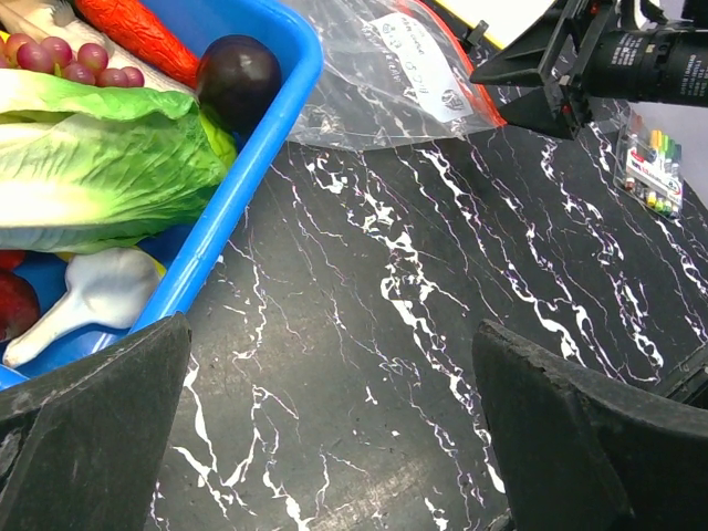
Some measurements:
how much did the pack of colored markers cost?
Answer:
Can't tell the price from the photo.
In this picture, how far from the camera is point x=61, y=418?
Answer:
Approximately 3.2 in
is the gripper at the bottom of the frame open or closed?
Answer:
It's open, with a wide gap between the two fingers.
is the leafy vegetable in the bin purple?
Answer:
No, the leafy vegetable is green, fading to pale yellow-white.
